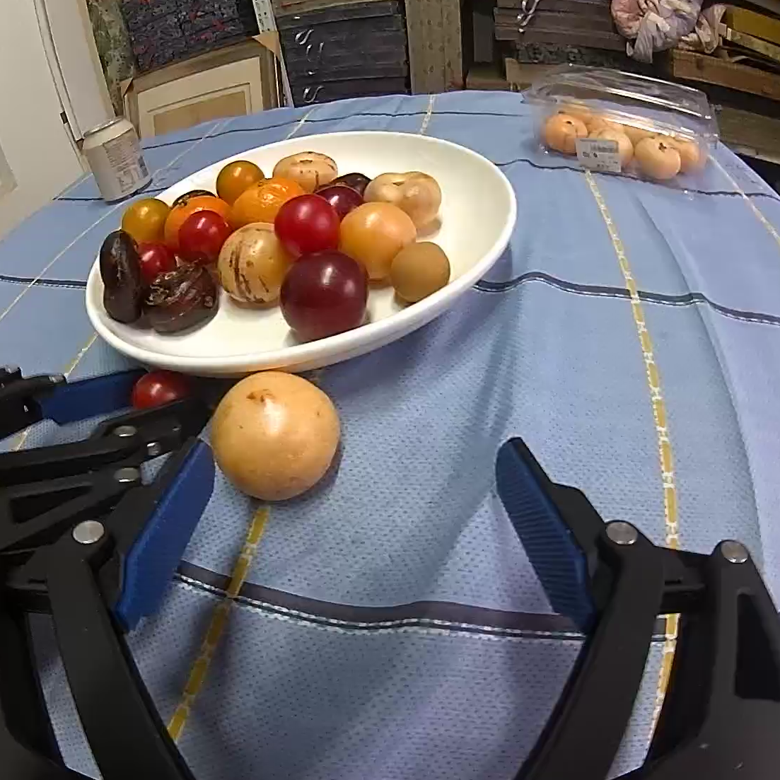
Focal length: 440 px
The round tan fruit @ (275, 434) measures 4 centimeters across.
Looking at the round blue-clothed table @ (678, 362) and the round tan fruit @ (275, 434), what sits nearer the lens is the round tan fruit.
